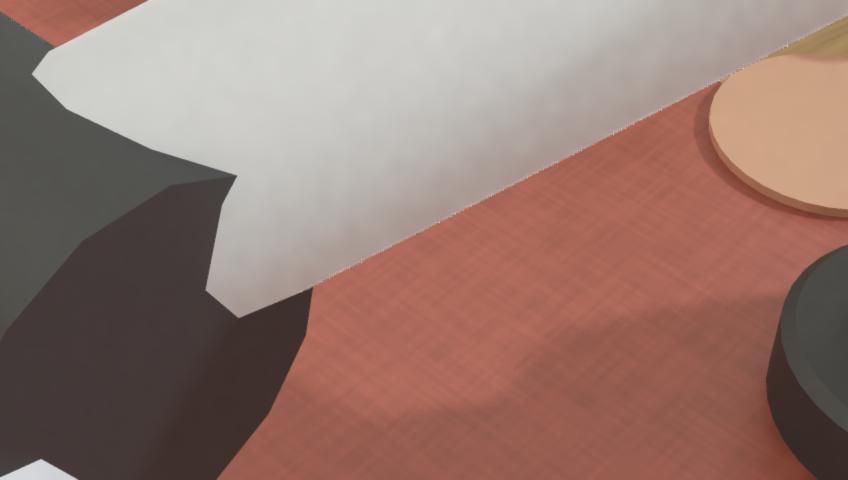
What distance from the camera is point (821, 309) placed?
462 mm

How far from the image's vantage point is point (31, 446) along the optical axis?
9.12 inches

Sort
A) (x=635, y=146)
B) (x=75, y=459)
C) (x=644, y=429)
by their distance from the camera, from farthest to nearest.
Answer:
(x=635, y=146) > (x=644, y=429) > (x=75, y=459)

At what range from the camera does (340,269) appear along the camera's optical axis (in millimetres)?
264

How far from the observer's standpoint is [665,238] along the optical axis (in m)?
0.536

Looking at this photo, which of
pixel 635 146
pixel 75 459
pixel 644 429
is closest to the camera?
pixel 75 459

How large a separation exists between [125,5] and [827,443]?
13.98 inches

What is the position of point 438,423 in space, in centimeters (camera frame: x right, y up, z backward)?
(0.5, -5.8, -47.3)

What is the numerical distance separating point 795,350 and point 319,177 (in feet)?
0.823

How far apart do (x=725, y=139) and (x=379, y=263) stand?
145mm

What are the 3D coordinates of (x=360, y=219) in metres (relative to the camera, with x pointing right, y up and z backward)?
(-0.011, 0.003, -0.248)

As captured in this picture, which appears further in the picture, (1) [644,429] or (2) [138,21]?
(1) [644,429]

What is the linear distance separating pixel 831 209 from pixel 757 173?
3.0 centimetres

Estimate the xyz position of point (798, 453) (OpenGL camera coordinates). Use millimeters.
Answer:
(115, -66, -457)

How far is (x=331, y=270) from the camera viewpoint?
0.258m

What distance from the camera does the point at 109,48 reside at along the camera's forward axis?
24.8cm

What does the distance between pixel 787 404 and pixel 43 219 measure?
0.294m

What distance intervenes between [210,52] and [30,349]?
0.056 m

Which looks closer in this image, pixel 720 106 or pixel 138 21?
pixel 138 21

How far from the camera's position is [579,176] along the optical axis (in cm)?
56.0

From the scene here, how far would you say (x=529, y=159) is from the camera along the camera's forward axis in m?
0.254

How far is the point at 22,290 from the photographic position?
21.7 centimetres
